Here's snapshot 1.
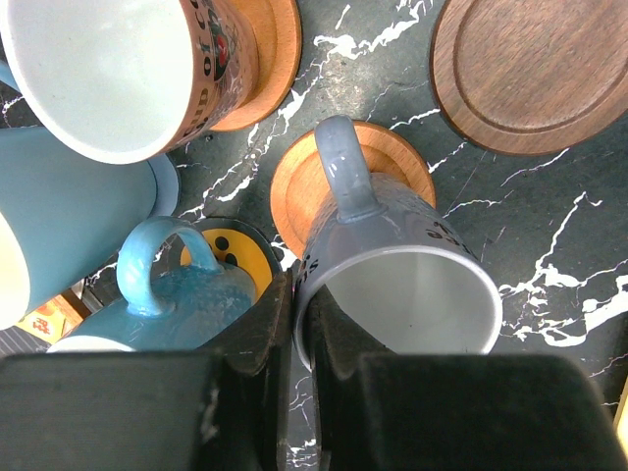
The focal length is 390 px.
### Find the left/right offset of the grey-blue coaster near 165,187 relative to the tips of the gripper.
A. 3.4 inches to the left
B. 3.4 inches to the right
A. 3.4 inches to the left

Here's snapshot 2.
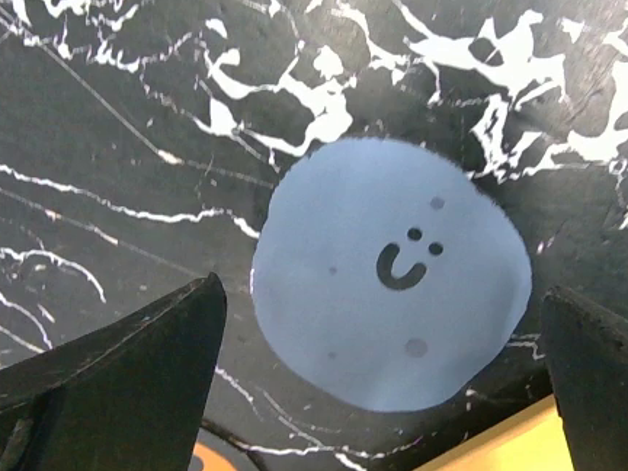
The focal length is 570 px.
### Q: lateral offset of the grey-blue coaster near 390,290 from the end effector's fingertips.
0.1 inches to the right

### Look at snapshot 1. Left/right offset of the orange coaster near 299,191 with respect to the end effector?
0.1 inches to the left

